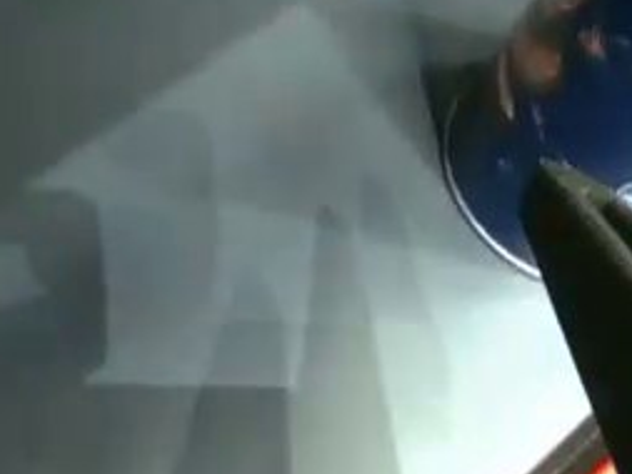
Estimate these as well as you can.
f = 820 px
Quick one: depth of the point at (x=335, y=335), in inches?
The point at (x=335, y=335) sits about 7.7 inches away.
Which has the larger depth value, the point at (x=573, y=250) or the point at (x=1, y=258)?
The point at (x=1, y=258) is farther.
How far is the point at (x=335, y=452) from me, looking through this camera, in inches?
Somewhere near 7.3 inches.
